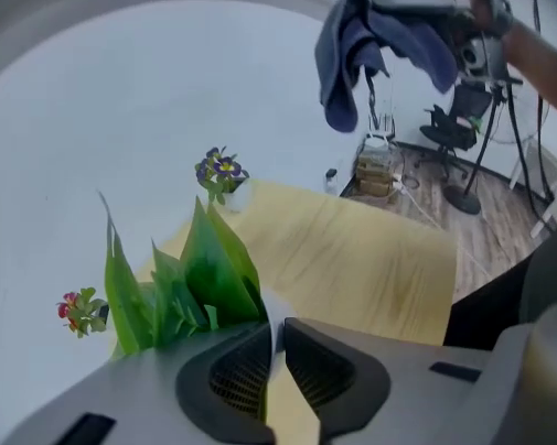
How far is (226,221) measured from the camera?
41.0cm

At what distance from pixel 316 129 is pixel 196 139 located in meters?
0.65

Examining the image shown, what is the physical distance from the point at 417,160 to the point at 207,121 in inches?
90.81

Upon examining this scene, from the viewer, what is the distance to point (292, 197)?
41.9 centimetres

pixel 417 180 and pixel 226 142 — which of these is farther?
pixel 417 180

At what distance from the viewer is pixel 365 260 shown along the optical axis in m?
0.26

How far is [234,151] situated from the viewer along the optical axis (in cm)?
51.8

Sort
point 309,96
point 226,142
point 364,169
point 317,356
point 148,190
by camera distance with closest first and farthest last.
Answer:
1. point 317,356
2. point 148,190
3. point 226,142
4. point 309,96
5. point 364,169

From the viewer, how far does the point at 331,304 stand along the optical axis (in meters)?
0.23

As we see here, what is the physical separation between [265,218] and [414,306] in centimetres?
33.5

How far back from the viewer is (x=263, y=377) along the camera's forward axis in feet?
0.26

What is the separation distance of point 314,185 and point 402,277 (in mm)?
834

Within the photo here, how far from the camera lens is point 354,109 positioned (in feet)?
0.48

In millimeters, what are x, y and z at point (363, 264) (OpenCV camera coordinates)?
(144, 70, 259)

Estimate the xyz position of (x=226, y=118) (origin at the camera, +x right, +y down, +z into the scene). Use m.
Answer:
(-0.155, -0.319, 0.456)

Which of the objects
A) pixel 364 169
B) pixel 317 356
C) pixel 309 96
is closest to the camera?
pixel 317 356

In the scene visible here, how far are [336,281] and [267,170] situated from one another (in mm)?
529

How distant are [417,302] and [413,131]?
2.46 meters

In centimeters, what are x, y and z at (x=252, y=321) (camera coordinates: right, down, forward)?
(-1.6, 6.1, 9.2)

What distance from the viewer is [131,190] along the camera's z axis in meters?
0.32

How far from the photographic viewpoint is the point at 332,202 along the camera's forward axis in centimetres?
37.9

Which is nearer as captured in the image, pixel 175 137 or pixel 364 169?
pixel 175 137

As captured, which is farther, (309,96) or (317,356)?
(309,96)
